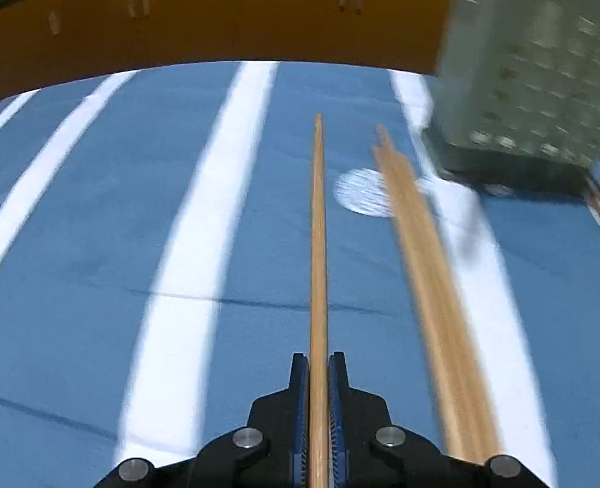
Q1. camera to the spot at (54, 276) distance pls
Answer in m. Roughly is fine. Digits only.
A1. 0.15

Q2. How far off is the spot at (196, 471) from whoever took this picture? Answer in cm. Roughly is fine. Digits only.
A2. 6

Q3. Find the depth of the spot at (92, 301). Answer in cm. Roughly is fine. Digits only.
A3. 14

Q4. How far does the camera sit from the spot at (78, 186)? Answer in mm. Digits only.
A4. 193

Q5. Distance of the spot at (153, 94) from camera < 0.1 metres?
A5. no

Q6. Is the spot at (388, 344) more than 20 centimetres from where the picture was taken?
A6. no

